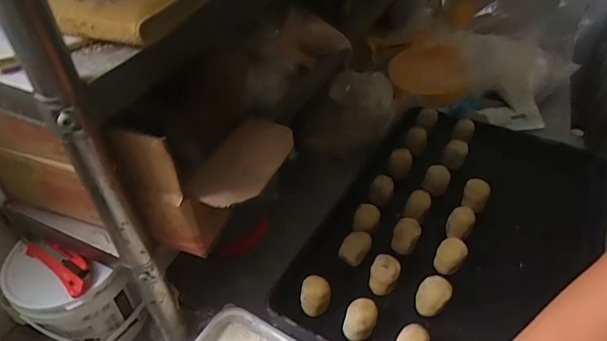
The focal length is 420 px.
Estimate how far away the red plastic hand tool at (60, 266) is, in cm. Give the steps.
Edge pixels: (29, 241), (84, 293)
Physical size across the view ≈ 9.9 cm
Size in pixels = √((84 - 29)² + (293 - 241)²) = 76 px
Distance = focal length × physical size / size in pixels = 420 × 9.9 / 76 = 54.7 cm
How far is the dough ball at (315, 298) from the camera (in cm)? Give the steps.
Edge pixels: (315, 274), (315, 317)
Physical size across the view ≈ 6.1 cm
Size in pixels = 317 - 274 = 43 px
Distance = focal length × physical size / size in pixels = 420 × 6.1 / 43 = 59.6 cm
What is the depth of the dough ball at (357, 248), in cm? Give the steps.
Edge pixels: (365, 232), (345, 262)
Physical size across the view ≈ 5.7 cm
Size in pixels = √((365 - 345)² + (262 - 232)²) = 36 px
Distance = focal length × physical size / size in pixels = 420 × 5.7 / 36 = 66.5 cm
